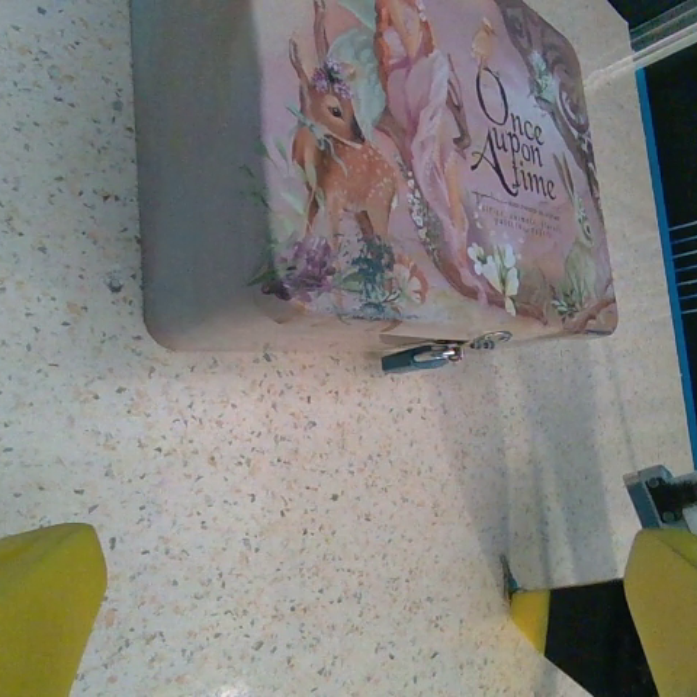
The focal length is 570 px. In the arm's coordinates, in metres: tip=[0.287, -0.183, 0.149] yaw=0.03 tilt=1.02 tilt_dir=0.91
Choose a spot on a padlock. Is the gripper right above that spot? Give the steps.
Padlock: at (421, 353)
Where the gripper would land: (71, 519)
Gap right in the image ≈ 0.130 m
Gap up in the image ≈ 0.071 m
Image right, in the arm's axes = (cos(yaw), sin(yaw)) = (cos(0.03), sin(0.03)) = (1.000, 0.030)
Image up, in the arm's axes = (-sin(yaw), cos(yaw)) = (-0.030, 1.000)
Move = gap right * image right + gap up * image up = 0.130 * (1.000, 0.030) + 0.071 * (-0.030, 1.000) = (0.128, 0.075) m
New position = tip + move = (0.287, -0.183) + (0.128, 0.075) = (0.415, -0.108) m
Length of the move = sqrt(0.128^2 + 0.075^2) = 0.148 m
Lined up (within 0.02 m)? 0.148 >= 0.02, so no
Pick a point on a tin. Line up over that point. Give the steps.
Tin: at (371, 176)
Where the gripper would land: (71, 519)
Gap right in the image ≈ 0.052 m
Gap up in the image ≈ 0.112 m
Image right, in the arm's axes = (cos(yaw), sin(yaw)) = (cos(0.03), sin(0.03)) = (1.000, 0.030)
Image up, in the arm's axes = (-sin(yaw), cos(yaw)) = (-0.030, 1.000)
Move = gap right * image right + gap up * image up = 0.052 * (1.000, 0.030) + 0.112 * (-0.030, 1.000) = (0.049, 0.114) m
New position = tip + move = (0.287, -0.183) + (0.049, 0.114) = (0.336, -0.069) m
Length of the move = sqrt(0.049^2 + 0.114^2) = 0.124 m
Lined up before the move (within 0.02 m)? 0.124 >= 0.02, so no
